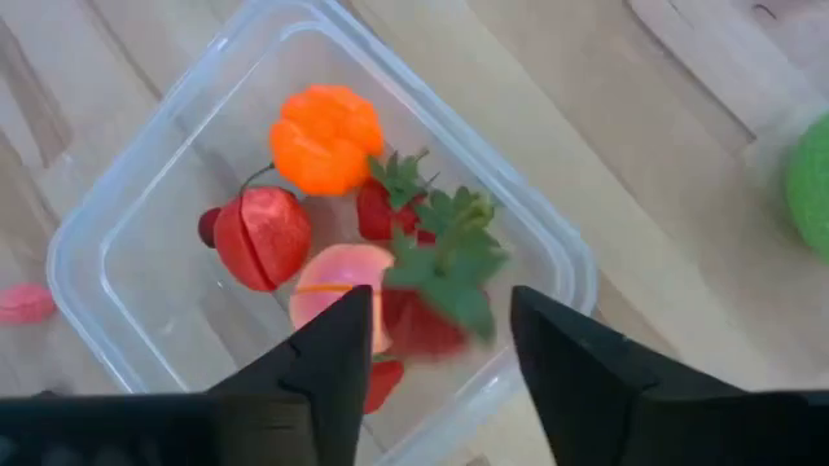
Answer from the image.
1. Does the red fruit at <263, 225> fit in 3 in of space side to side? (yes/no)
Yes.
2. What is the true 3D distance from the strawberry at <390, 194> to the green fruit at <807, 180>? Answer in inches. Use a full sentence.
Taking depth into account, the strawberry at <390, 194> and the green fruit at <807, 180> are 6.4 in apart.
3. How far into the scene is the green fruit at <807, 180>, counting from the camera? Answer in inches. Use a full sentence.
Measured from the camera, the green fruit at <807, 180> is 6.2 in away.
